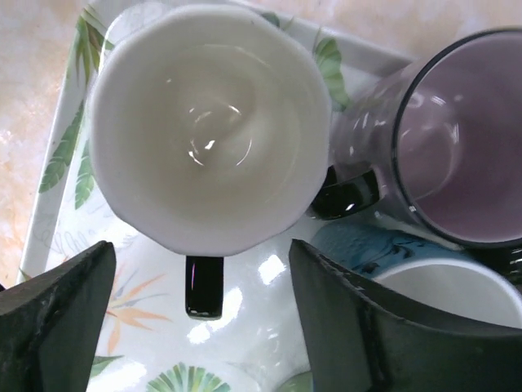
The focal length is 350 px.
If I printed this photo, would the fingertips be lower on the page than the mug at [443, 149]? Yes.
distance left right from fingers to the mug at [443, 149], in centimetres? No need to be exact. 15 cm right or so.
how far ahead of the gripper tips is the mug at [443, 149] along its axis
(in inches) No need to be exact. Something like 3 in.
